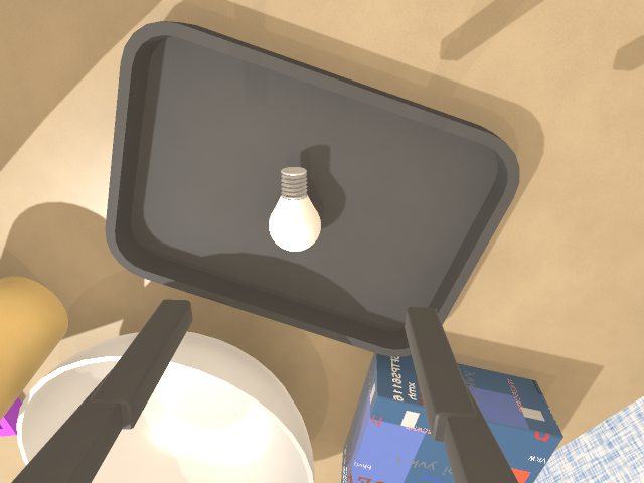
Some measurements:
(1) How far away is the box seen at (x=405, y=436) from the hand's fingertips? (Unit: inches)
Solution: 6.6
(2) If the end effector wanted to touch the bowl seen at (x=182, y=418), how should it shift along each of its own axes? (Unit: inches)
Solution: left 4.1, down 7.2 and forward 5.3
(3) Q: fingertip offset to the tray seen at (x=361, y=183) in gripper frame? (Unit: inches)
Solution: right 1.0, up 0.3 and forward 4.7
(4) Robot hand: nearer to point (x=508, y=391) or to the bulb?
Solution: bulb
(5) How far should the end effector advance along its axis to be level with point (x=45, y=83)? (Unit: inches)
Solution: 5.2
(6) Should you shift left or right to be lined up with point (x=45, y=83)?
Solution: left
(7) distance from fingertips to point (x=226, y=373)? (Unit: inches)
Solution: 4.5
